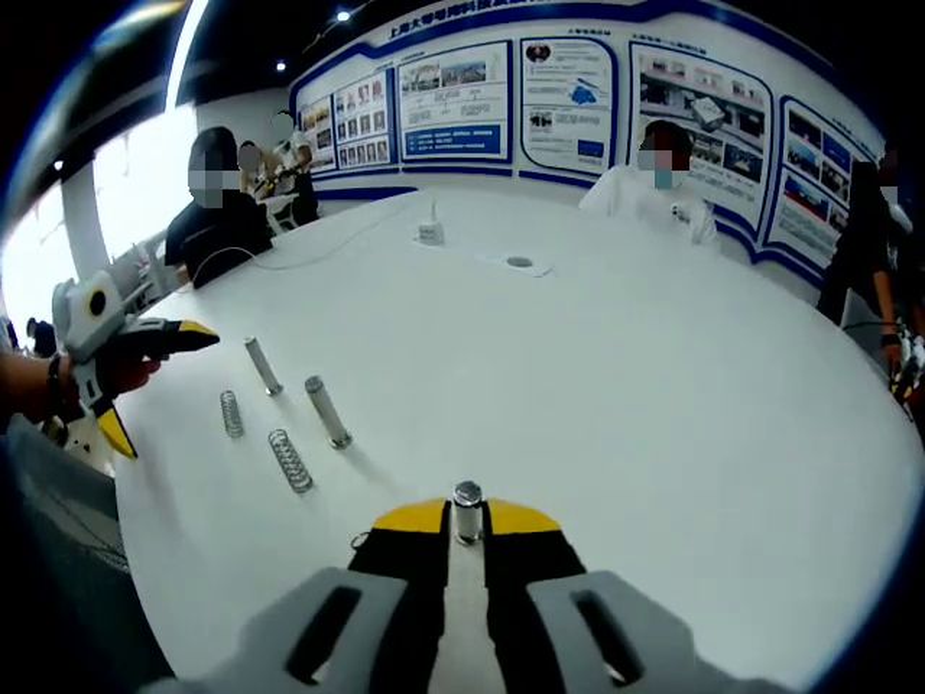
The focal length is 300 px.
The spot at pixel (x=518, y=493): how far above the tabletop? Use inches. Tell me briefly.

Its height is 0.0 in.

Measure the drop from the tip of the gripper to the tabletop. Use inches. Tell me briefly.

The drop is 1.7 in.

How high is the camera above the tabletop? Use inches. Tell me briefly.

It's 6.8 in up.

